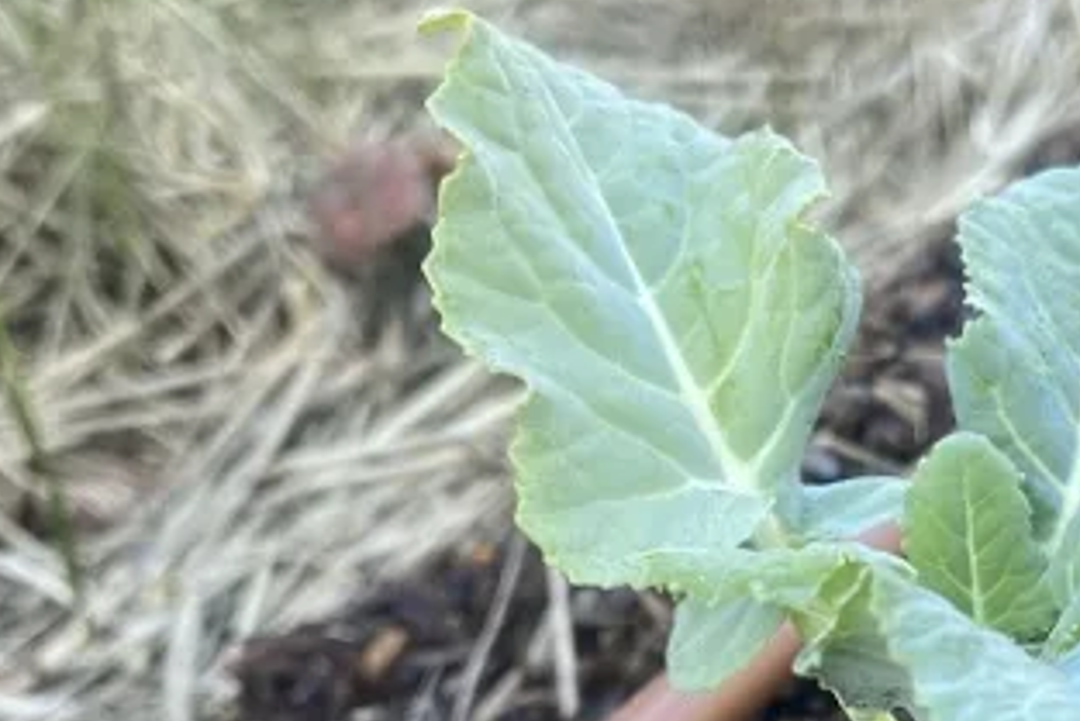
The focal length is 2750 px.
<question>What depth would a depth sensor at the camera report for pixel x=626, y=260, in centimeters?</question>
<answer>25.7 cm</answer>
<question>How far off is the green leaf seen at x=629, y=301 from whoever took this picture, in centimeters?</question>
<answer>25.6 cm</answer>
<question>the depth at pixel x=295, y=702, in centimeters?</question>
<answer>38.6 cm</answer>
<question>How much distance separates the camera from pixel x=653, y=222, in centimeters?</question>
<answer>25.8 cm</answer>
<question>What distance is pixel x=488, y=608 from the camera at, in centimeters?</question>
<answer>39.3 cm</answer>
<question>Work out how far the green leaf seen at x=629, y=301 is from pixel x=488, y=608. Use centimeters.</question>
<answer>14.3 cm</answer>
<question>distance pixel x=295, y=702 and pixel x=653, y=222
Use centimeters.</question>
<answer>15.0 cm</answer>
